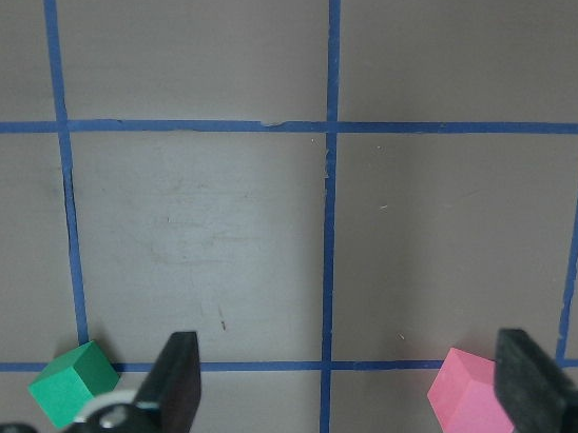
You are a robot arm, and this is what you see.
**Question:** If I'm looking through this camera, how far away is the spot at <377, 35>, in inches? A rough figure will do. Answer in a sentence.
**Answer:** From the lens, the spot at <377, 35> is about 17 inches away.

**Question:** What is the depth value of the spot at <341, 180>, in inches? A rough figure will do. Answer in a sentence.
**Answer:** Relative to the camera, the spot at <341, 180> sits at a depth of 18 inches.

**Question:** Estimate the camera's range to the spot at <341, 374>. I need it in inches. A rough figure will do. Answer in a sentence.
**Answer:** The distance between the camera and the spot at <341, 374> comes out to 20 inches.

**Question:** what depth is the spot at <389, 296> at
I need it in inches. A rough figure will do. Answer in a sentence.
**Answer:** In this image, the depth of the spot at <389, 296> is roughly 19 inches.

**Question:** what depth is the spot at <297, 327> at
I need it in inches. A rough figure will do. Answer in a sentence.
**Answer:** The spot at <297, 327> has a depth from the camera of 19 inches.

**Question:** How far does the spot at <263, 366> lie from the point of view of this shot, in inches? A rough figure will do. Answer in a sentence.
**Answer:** The camera sees the spot at <263, 366> at a depth of 19 inches.

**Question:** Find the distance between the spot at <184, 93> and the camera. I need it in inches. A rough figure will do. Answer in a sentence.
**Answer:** The camera sees the spot at <184, 93> at a depth of 17 inches.

